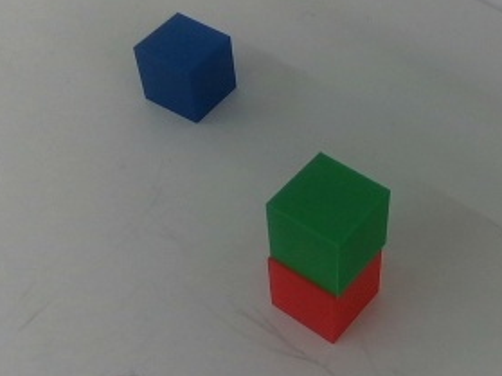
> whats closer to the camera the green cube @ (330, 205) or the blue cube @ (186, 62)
the green cube
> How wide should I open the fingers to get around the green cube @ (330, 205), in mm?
69 mm
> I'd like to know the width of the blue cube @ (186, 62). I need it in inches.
3.1 in
